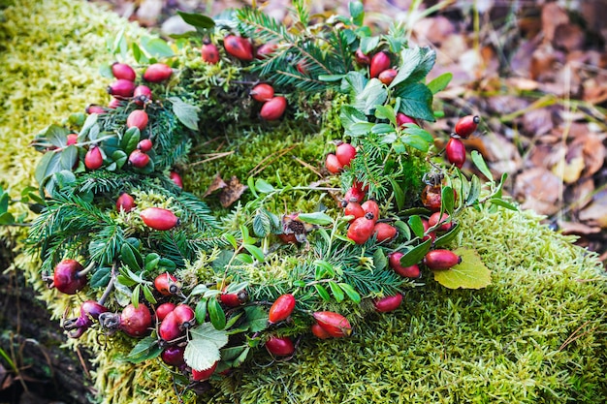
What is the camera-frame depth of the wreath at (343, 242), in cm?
67.2
